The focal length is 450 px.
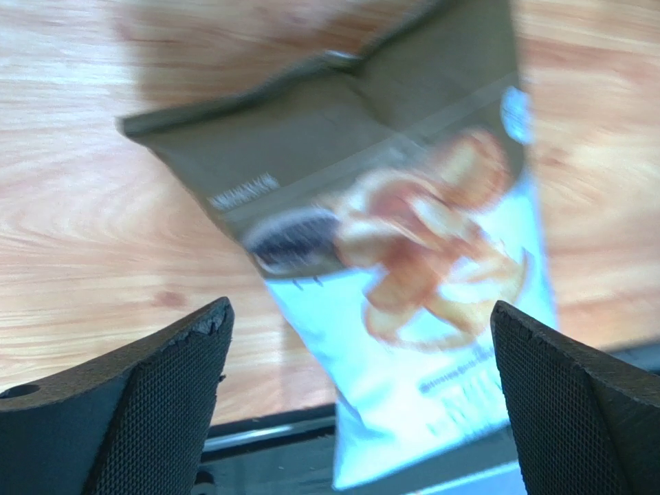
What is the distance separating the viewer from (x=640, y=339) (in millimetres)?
446

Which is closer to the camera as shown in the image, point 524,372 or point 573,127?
point 524,372

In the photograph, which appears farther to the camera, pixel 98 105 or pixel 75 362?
pixel 75 362

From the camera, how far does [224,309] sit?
14.2 centimetres

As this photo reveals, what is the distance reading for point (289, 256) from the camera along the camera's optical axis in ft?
0.664

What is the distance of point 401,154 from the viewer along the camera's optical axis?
0.618 feet

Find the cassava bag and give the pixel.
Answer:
(402, 237)

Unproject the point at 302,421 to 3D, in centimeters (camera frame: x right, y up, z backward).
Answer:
(-2.2, -13.9, -35.6)

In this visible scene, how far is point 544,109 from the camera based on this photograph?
271mm

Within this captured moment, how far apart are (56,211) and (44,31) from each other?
0.264 feet

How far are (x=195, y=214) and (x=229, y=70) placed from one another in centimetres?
7.7

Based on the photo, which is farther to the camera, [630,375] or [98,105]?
[98,105]

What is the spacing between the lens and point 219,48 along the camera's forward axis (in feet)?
0.681

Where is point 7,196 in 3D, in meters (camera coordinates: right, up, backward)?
(-0.148, 0.023, -0.215)

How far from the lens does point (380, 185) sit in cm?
19.2

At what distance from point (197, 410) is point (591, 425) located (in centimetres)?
9.3

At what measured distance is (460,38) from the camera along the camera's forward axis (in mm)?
188

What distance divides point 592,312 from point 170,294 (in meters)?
0.362
